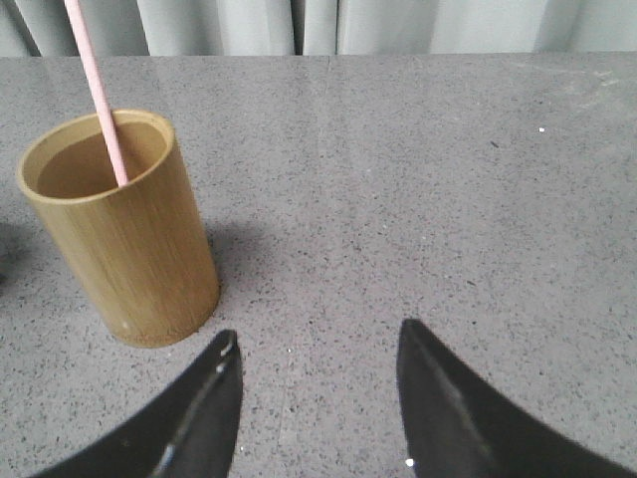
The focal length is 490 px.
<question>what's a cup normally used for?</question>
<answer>it's normally used for holding drinks.</answer>
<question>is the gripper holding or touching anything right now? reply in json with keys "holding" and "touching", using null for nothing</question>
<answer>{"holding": null, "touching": null}</answer>
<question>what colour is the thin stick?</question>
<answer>light pink</answer>
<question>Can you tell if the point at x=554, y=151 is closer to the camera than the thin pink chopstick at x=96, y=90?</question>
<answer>Nope</answer>
